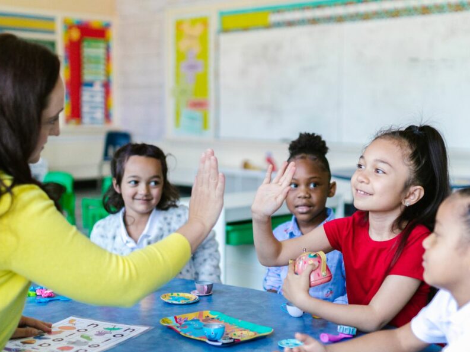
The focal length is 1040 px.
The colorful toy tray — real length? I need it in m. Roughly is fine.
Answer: 0.2 m
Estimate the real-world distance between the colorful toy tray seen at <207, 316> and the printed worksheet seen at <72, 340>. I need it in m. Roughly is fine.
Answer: 0.3 m
